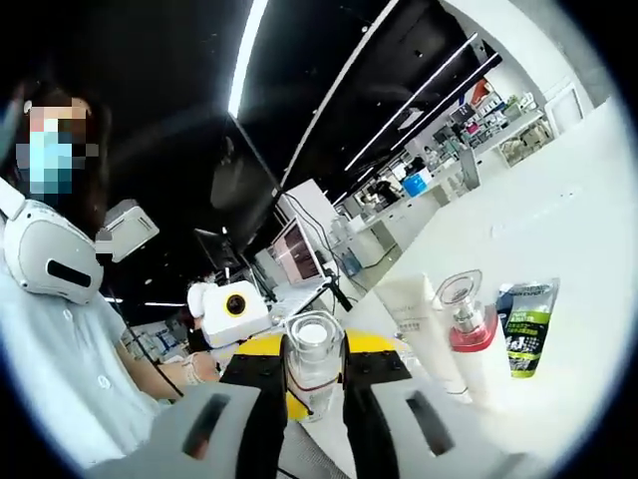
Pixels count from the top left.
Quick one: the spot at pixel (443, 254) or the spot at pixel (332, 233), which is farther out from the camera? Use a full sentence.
Given the spot at pixel (332, 233) and the spot at pixel (443, 254), the farther one from the lens is the spot at pixel (332, 233).
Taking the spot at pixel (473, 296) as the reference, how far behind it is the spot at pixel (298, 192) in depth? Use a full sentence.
The offset in depth of the spot at pixel (298, 192) relative to the spot at pixel (473, 296) is 473.6cm.
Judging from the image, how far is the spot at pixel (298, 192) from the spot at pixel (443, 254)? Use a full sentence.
Measured point to point, the spot at pixel (298, 192) and the spot at pixel (443, 254) are 451.3cm apart.
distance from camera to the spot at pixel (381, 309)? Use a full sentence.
The camera sees the spot at pixel (381, 309) at a depth of 53.5cm.
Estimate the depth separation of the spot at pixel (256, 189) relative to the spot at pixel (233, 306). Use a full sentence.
The difference in camera distance, the spot at pixel (256, 189) minus the spot at pixel (233, 306), is 42.3cm.
